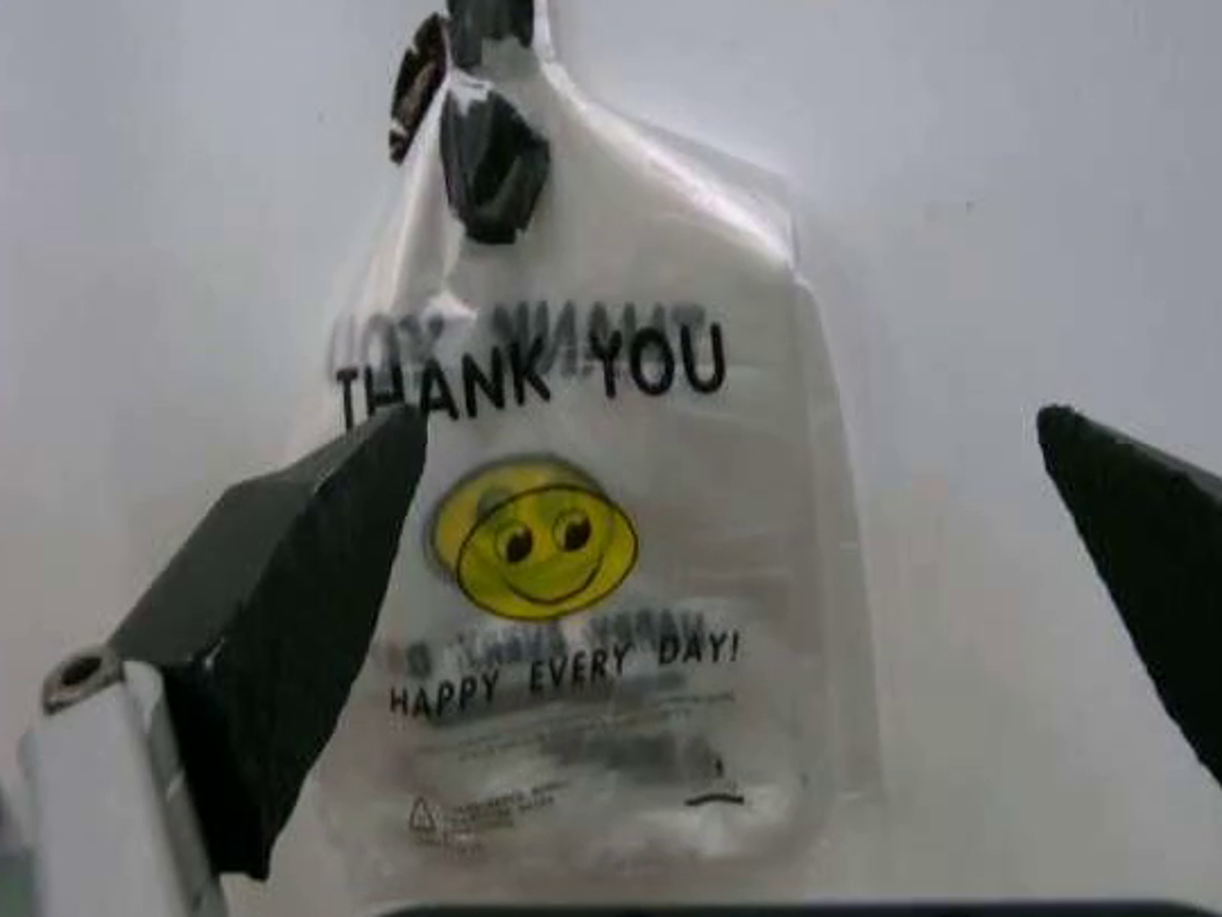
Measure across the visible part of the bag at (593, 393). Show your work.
True span ~ 29.6 cm
Opposite edges: (317, 411), (832, 378)
Span in pixels = sqrt((832 - 317)**2 + (411 - 378)**2) = 516 px
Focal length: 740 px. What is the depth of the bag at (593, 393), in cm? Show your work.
Distance = focal length * true span / span in pixels = 740 * 29.6 / 516 = 42.4 cm
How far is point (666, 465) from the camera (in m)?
0.421
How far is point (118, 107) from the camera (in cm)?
47.5
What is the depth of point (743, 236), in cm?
37.4
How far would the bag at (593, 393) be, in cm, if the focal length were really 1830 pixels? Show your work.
Distance = focal length * true span / span in pixels = 1830 * 29.6 / 516 = 105.0 cm
